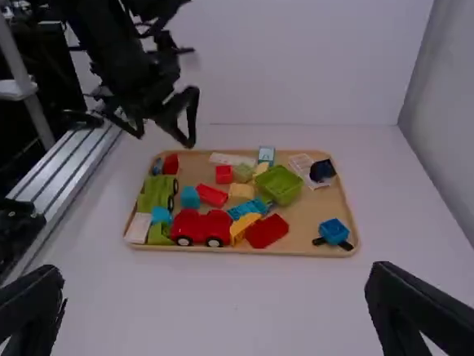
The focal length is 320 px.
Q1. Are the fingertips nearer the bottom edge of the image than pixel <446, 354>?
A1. no

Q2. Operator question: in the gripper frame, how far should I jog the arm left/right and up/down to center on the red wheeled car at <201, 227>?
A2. 0.021 m to the left, 0.238 m down

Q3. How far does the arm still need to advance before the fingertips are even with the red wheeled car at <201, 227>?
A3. 0.340 m

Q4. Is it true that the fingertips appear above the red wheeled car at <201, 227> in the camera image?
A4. no

